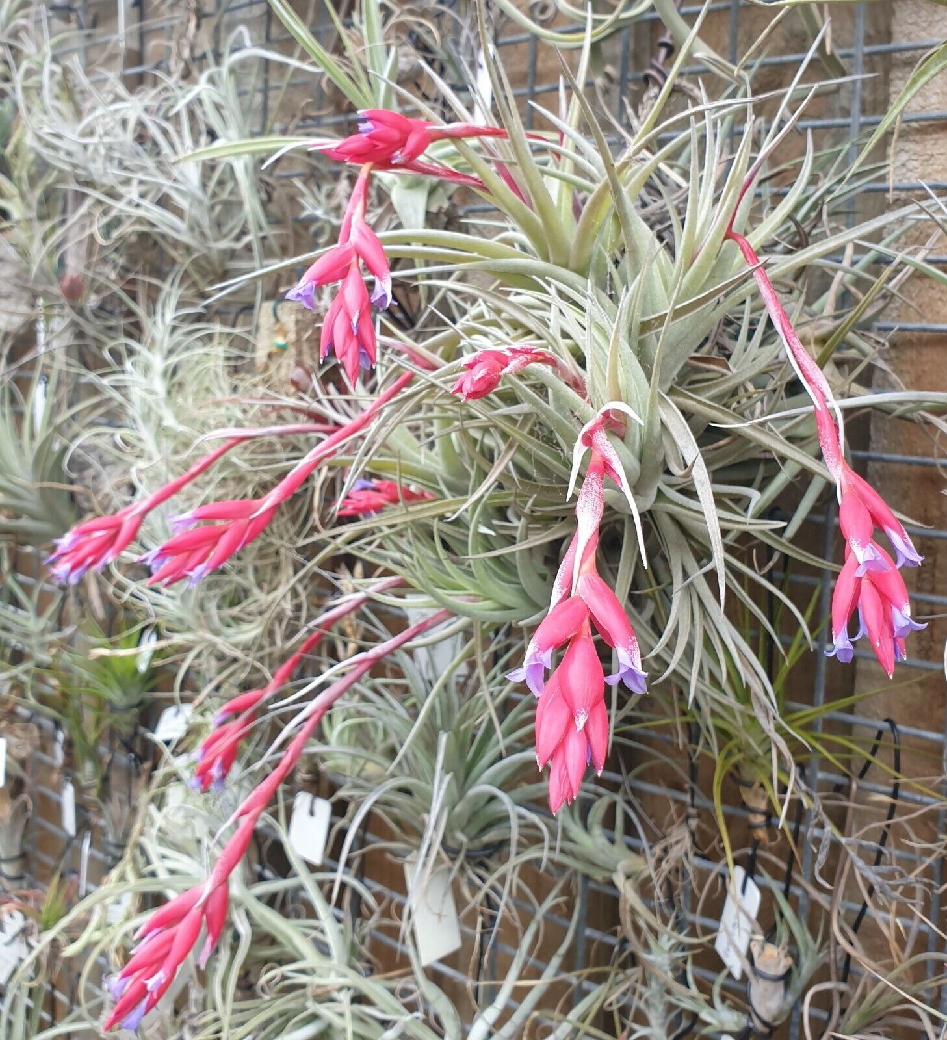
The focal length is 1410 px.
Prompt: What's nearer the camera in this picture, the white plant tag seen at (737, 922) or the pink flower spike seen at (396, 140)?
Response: the pink flower spike

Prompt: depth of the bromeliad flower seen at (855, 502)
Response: approx. 440 mm

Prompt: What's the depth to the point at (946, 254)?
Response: approx. 610 mm

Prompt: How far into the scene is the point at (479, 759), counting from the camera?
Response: approx. 683 mm

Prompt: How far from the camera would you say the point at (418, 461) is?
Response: approx. 622 mm

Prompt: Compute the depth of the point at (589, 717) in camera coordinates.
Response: approx. 405 mm

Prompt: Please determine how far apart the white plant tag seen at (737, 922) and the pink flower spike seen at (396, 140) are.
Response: approx. 354 mm

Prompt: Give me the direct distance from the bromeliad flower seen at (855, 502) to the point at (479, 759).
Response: approx. 296 mm

